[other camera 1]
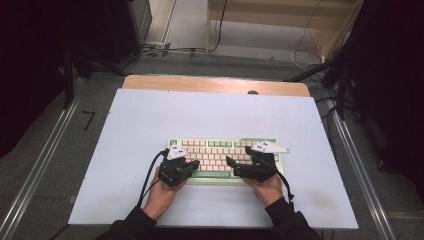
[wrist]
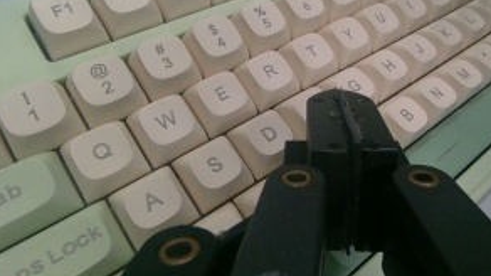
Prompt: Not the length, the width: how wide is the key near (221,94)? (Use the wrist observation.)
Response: 16 millimetres

